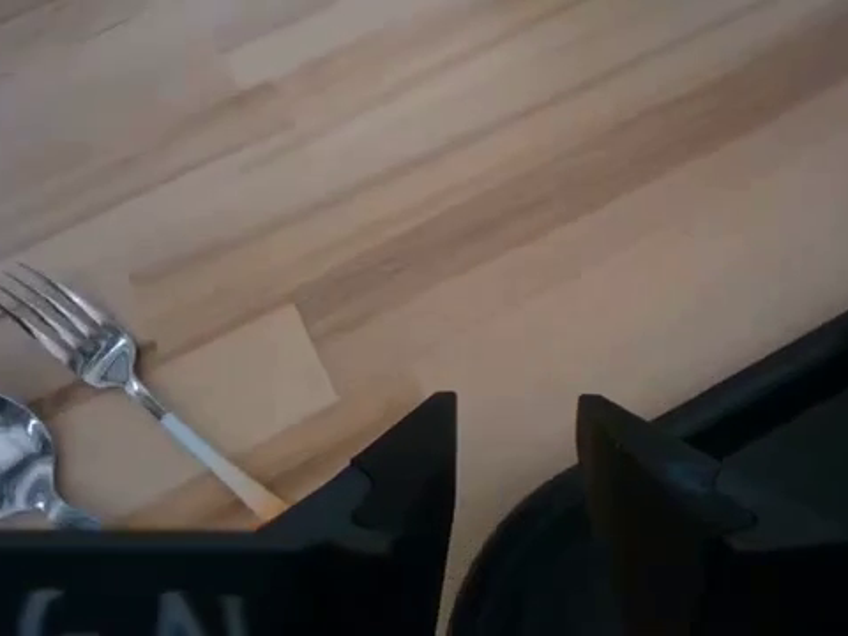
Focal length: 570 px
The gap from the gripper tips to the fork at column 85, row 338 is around 17.8 cm.
